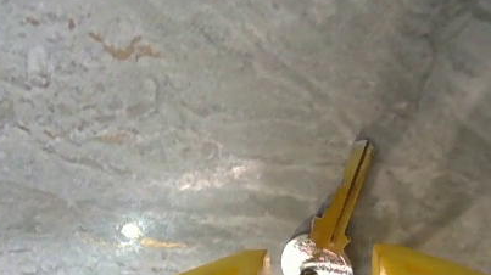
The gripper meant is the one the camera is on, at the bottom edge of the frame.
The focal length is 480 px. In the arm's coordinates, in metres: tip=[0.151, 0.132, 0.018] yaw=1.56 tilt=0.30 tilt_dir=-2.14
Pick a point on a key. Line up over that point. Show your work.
Key: at (340, 202)
Where the gripper would land: (328, 257)
Offset right in the picture ≈ 0.002 m
Offset up in the picture ≈ 0.012 m
Picture right, in the arm's axes = (cos(yaw), sin(yaw)) = (cos(1.56), sin(1.56)) = (0.011, 1.000)
Picture up, in the arm's axes = (-sin(yaw), cos(yaw)) = (-1.000, 0.011)
Move = offset right × picture right + offset up × picture up = 0.002 × (0.011, 1.000) + 0.012 × (-1.000, 0.011) = (-0.012, 0.002) m
Target = tip + move = (0.151, 0.132) + (-0.012, 0.002) = (0.139, 0.134) m
Length of the move = √((-0.012)² + 0.002²) = 0.012 m
Lined up before moving (within 0.02 m)? 0.012 < 0.02, so yes
